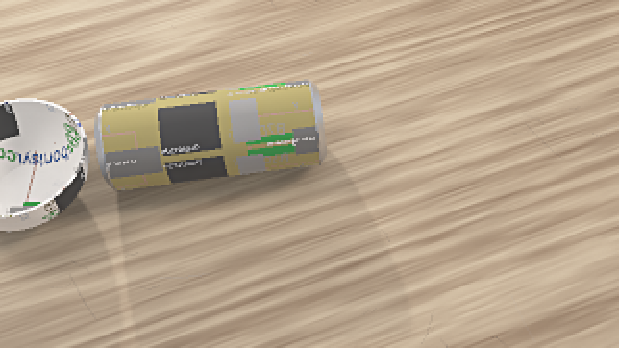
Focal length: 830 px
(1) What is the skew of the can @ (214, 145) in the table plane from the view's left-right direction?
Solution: 7 deg
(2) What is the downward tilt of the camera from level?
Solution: 53 deg
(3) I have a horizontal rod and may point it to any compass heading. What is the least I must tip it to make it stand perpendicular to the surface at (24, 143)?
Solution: 41 deg
